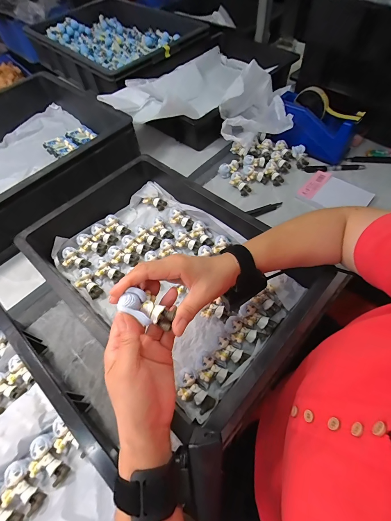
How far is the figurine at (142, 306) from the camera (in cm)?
26.6
